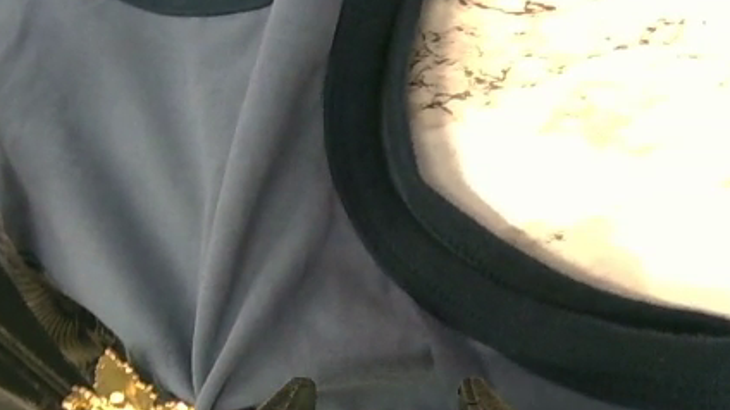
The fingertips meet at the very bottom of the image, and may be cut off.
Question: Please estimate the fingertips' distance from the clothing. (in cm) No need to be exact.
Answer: 14

